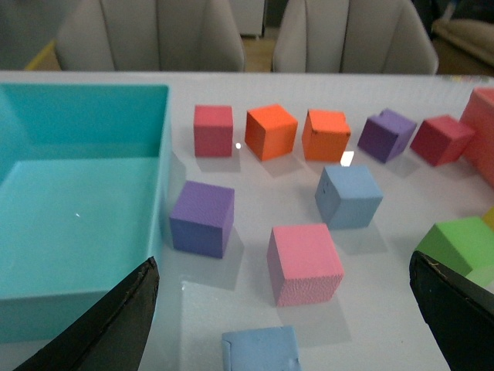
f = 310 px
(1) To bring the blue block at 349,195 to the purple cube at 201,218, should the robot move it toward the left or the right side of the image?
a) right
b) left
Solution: b
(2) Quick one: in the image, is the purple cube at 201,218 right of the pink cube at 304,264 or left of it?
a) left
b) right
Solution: a
